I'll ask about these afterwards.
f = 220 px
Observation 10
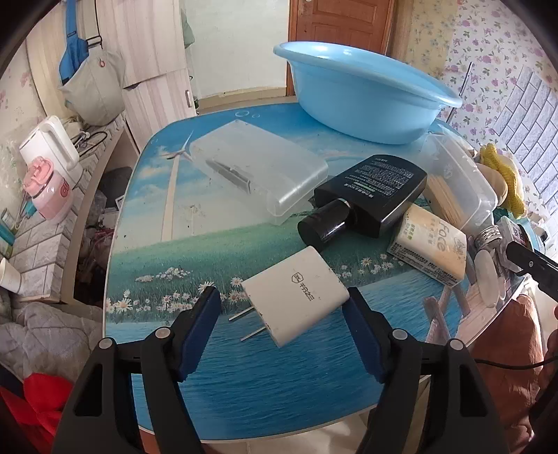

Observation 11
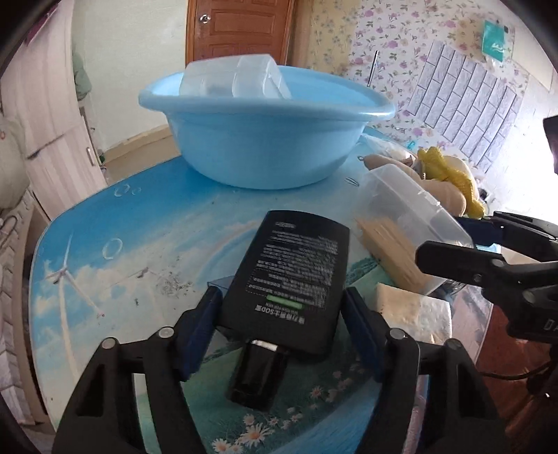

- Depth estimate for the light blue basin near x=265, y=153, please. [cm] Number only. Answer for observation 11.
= 14.0
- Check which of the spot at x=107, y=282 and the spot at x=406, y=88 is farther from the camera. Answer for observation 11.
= spot at x=406, y=88
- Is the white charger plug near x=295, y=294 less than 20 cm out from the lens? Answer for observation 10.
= Yes
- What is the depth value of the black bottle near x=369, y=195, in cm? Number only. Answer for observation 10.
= 13.9
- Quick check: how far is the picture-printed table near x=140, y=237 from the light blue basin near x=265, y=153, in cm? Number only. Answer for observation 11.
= 11.8
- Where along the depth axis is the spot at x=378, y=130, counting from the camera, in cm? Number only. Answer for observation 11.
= 128.3
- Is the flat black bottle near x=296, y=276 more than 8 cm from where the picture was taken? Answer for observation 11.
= Yes
